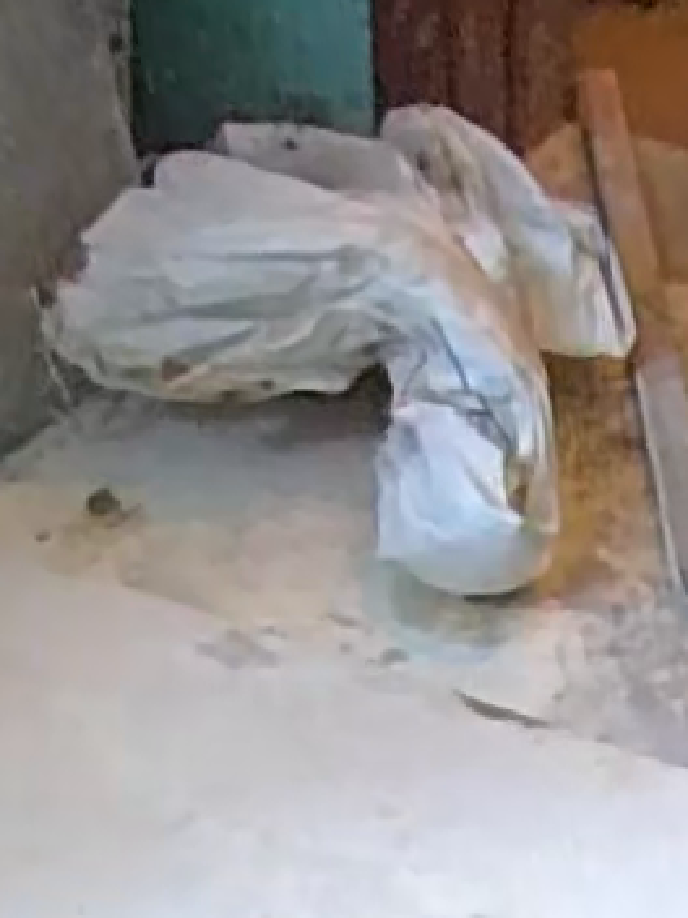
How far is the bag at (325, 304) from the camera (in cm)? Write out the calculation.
Edge pixels: (81, 235), (558, 523)
True size ≈ 30.3 cm
Size in the image = √((558 - 81)² + (523 - 235)²) = 557 px
Focal length ≈ 1590 px
Distance from the camera = focal length · true size / size in the image = 1590 · 30.3 / 557 = 86.5 cm
